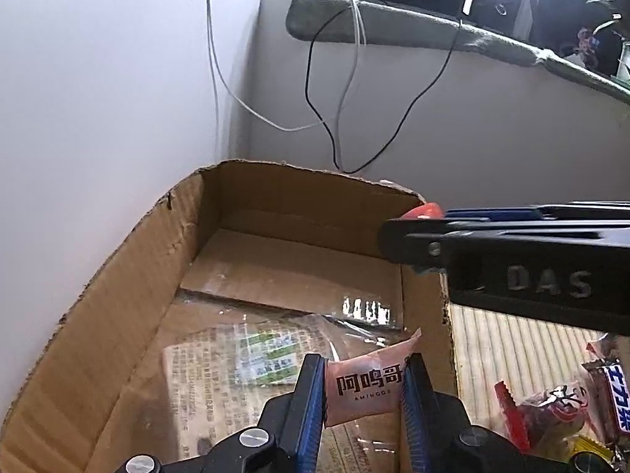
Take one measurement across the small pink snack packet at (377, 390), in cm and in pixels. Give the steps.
Physical size ≈ 2.1 cm
Edge pixels: (364, 354), (385, 413)
Apparent size = √((385 − 364)² + (413 − 354)²) = 63 px
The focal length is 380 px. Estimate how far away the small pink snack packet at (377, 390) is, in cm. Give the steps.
Depth = focal length × physical size ÷ apparent size = 380 × 2.1 ÷ 63 = 12.7 cm
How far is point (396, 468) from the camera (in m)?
0.170
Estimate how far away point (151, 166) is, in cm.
32.0
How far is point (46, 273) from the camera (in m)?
0.188
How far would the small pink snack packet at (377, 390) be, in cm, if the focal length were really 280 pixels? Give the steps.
Depth = focal length × physical size ÷ apparent size = 280 × 2.1 ÷ 63 = 9.3 cm
